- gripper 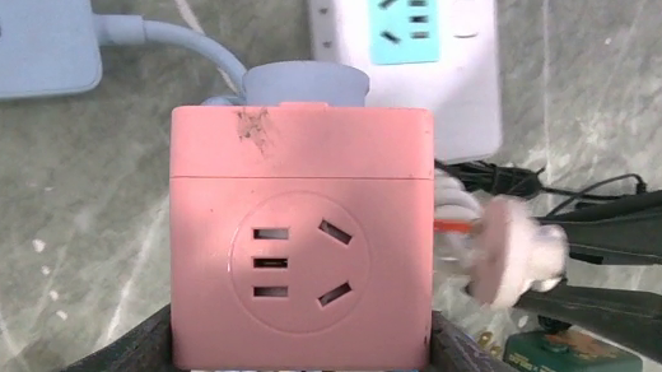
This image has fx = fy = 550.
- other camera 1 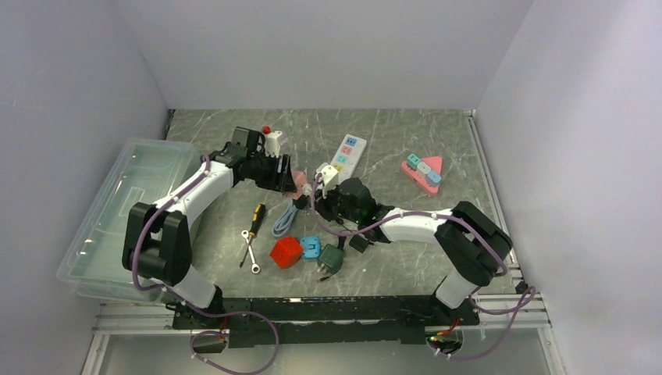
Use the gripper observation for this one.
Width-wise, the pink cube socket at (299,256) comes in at 57 millimetres.
